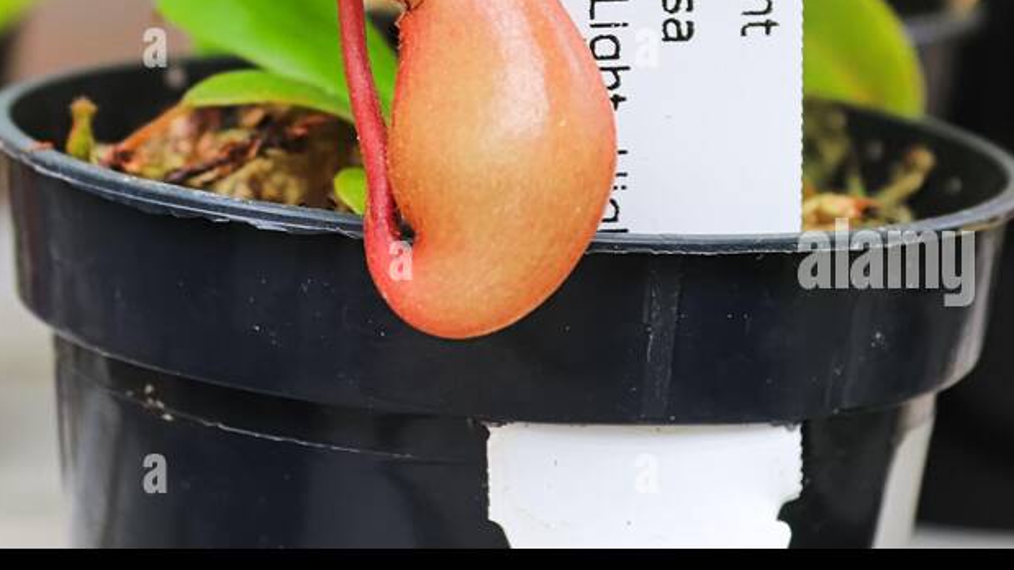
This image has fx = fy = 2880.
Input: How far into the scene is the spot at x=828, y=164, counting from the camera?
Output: Approximately 12.1 inches.
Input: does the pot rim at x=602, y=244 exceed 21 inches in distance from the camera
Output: No
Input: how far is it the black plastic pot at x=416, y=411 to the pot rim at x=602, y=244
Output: My estimate is 0.9 inches.
